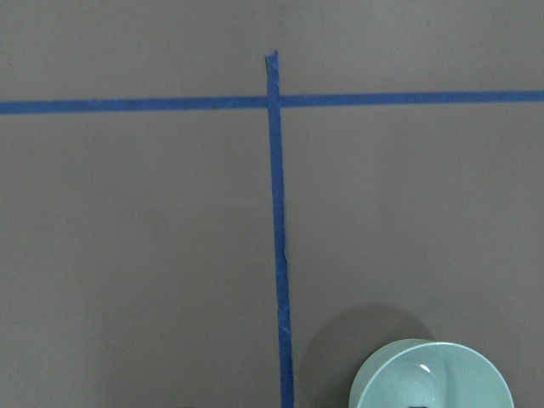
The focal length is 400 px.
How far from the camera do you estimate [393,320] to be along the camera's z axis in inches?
12.49

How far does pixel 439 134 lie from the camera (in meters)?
0.33

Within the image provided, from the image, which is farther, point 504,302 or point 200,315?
point 504,302

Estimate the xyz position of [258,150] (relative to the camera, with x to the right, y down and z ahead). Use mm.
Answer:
(-11, -44, 309)

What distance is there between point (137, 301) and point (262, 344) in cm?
10.0

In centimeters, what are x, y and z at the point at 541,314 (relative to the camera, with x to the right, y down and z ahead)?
(22.7, 9.2, 33.2)

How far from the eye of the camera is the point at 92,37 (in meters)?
0.30

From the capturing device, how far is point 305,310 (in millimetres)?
309

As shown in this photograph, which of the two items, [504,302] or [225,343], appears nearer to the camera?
[225,343]

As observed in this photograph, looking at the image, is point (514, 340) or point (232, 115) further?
point (514, 340)

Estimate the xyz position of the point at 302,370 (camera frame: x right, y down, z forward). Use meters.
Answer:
(0.023, 0.127, 0.307)

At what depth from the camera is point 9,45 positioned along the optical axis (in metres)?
0.29

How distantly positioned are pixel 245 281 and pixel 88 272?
116 mm

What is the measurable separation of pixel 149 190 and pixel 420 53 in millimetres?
245

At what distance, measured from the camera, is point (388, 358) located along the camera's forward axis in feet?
0.95

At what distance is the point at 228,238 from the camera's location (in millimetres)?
305

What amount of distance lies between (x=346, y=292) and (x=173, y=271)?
0.14 meters

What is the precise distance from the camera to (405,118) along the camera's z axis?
0.32m

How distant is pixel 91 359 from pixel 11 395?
0.06 metres

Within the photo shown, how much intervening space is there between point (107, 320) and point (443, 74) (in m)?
0.33

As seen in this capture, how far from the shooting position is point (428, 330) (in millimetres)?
320
